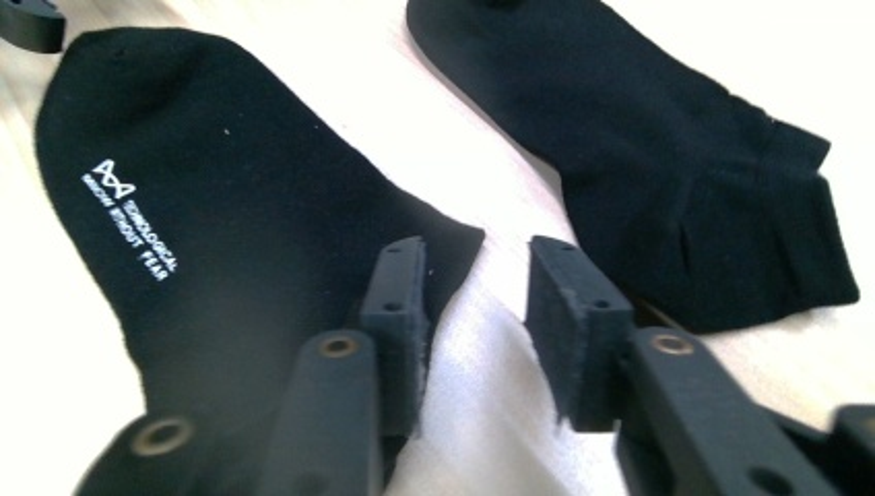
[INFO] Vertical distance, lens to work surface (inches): 5
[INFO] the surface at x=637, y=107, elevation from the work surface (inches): 0
